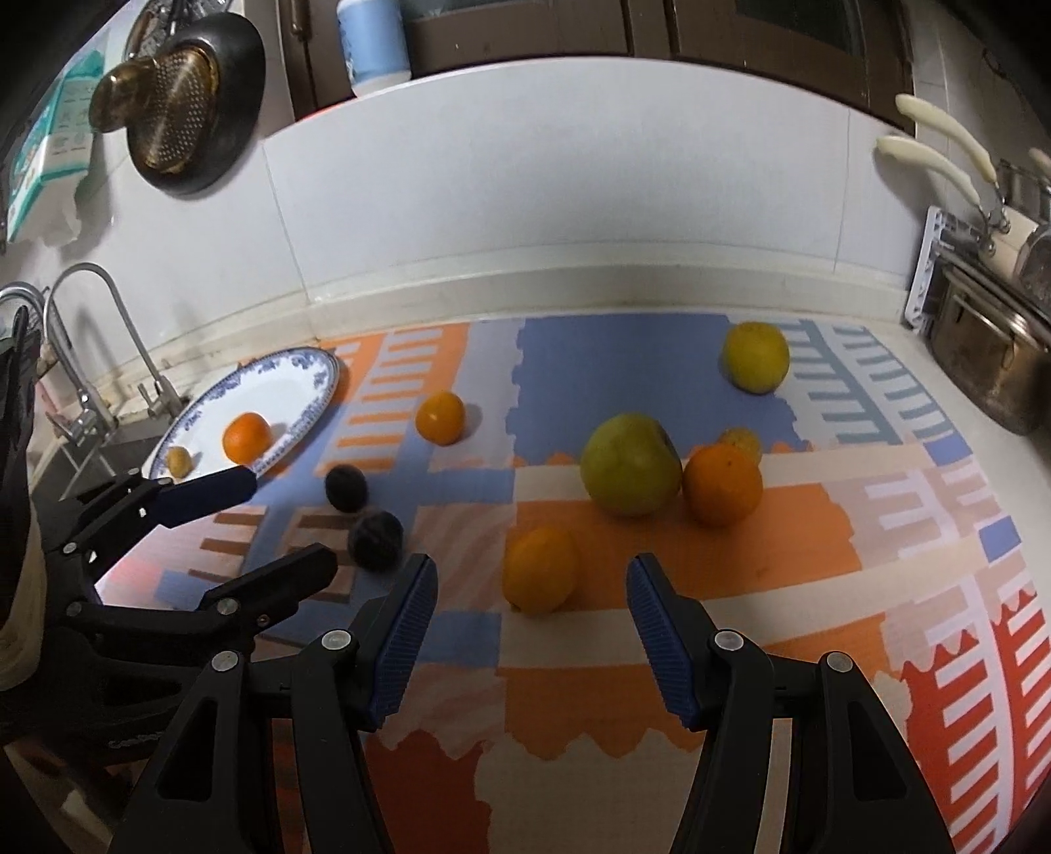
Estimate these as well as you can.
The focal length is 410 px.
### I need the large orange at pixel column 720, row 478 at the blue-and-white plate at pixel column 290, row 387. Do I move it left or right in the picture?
left

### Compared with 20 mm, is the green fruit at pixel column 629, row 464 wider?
yes

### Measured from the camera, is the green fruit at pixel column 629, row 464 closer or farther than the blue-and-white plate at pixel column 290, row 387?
closer

